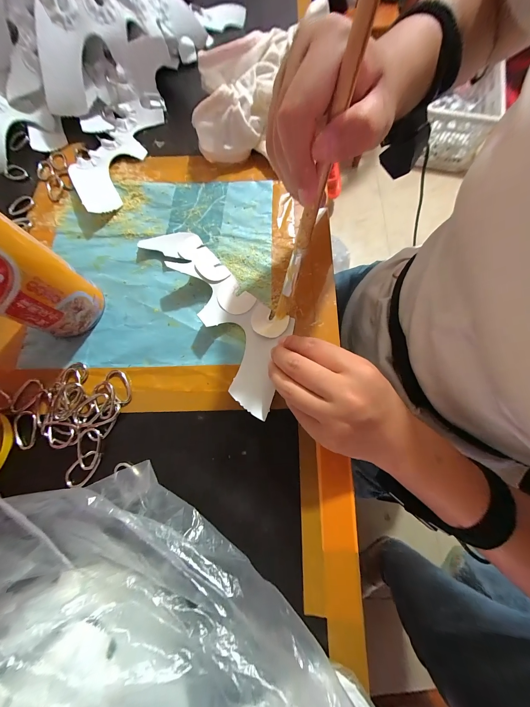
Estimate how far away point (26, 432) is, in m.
0.216
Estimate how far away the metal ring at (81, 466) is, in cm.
20.6
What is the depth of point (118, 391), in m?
0.224
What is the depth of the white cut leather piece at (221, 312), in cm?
23.4
